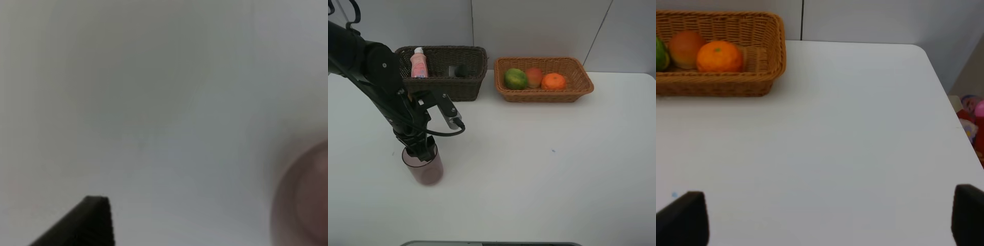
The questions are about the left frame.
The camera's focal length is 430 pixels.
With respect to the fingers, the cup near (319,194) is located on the right.
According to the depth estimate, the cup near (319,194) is 154 mm from the camera.
